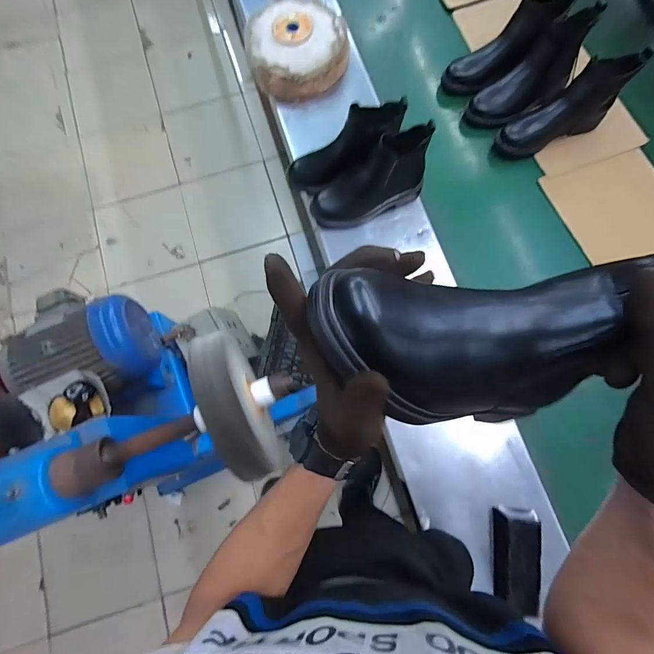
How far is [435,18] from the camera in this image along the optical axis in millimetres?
920

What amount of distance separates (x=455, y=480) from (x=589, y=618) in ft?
1.257

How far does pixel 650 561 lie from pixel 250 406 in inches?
18.73

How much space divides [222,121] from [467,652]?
193.5cm

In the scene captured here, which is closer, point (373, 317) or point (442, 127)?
point (373, 317)

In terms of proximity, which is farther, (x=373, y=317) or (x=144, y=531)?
(x=144, y=531)

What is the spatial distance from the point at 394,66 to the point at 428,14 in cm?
15.2

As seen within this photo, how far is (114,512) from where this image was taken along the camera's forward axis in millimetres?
1425

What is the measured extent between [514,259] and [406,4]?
695 millimetres

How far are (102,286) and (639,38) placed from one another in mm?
1923

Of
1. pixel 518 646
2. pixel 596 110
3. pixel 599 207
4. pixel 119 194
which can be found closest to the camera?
pixel 518 646

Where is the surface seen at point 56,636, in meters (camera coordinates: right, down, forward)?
(-0.923, 1.058, 1.217)

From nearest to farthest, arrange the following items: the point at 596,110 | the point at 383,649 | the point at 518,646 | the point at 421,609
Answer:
the point at 383,649 < the point at 518,646 < the point at 421,609 < the point at 596,110

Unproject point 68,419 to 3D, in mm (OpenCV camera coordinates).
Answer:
(-551, 197, 771)

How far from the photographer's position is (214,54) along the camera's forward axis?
1753 mm

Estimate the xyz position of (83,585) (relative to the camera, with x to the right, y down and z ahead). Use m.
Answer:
(-0.897, 0.957, 1.320)

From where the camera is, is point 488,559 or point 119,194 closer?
point 488,559

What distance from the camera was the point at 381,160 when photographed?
658 millimetres

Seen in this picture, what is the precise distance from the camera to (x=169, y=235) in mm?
1606

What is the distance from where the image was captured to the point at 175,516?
1.333 m

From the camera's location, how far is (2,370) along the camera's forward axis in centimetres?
79.2

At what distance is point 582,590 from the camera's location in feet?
0.881

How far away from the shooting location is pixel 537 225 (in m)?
0.815
